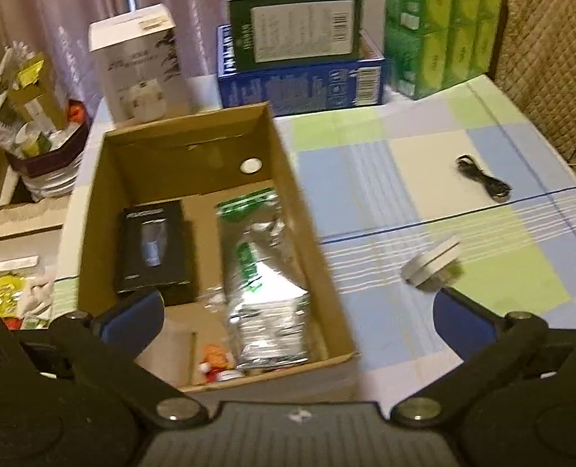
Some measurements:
**Estimate the camera's range to the blue box.**
Around 25.4 inches

**I need to know which is nearer the camera, the open cardboard box near column 311, row 239 or the point at column 34, row 219.**
The open cardboard box near column 311, row 239

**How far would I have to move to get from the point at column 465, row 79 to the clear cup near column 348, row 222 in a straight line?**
I don't see the clear cup anywhere in the frame.

